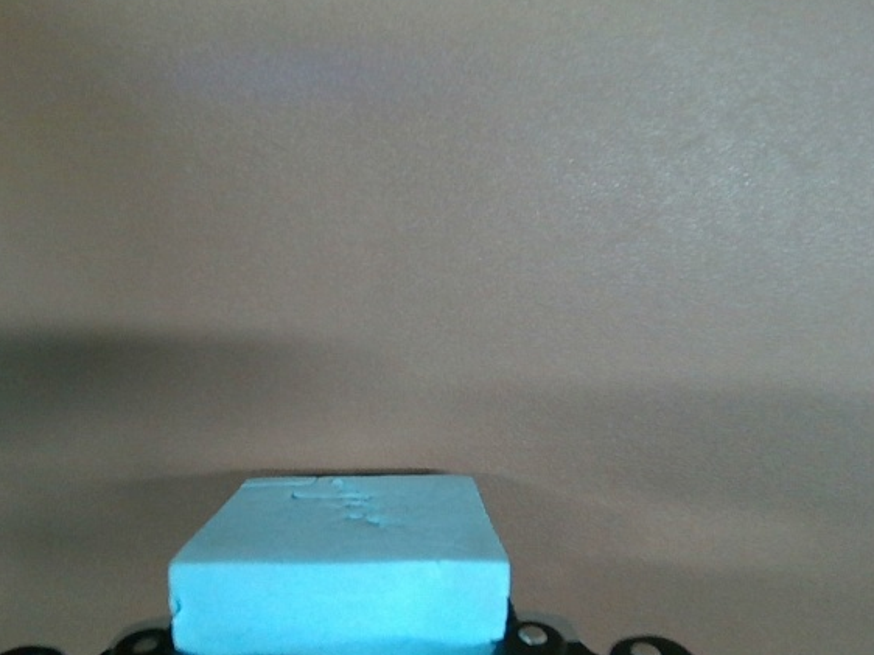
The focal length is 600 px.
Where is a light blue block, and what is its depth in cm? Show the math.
Location: (338, 601)
Edges: (171, 601), (507, 601)
Apparent size = 507 - 171 = 336 px
Actual size ~ 6.1 cm
Depth = focal length * actual size / apparent size = 600 * 6.1 / 336 = 10.9 cm
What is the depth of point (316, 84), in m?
0.166
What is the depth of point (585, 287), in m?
0.170
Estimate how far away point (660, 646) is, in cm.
10.5
